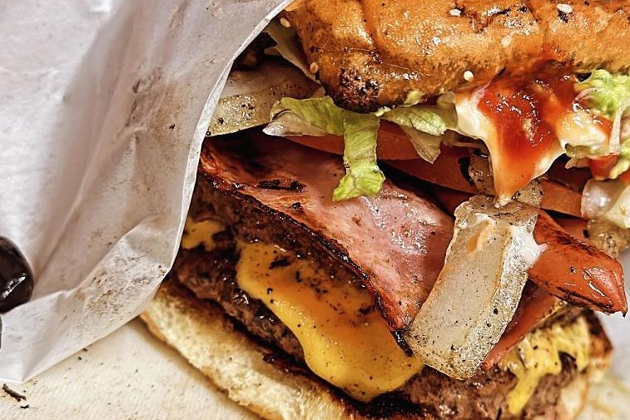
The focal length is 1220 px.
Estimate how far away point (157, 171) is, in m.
0.289
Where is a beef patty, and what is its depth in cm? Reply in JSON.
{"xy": [285, 345], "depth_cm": 30.0}
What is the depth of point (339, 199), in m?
0.284
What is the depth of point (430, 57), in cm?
26.6
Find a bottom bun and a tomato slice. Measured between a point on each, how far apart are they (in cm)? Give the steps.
Bottom bun: pixel (329, 407), depth ≈ 29.3 cm
Tomato slice: pixel (404, 157), depth ≈ 29.3 cm
Gap across the image ≈ 6.3 cm
Depth gap = 29.3 − 29.3 = 0.0 cm
Distance = √(gap across the image² + depth gap²) = √(6.3² + 0.0²) = 6.3 cm
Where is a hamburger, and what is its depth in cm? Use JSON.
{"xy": [439, 196], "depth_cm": 30.7}
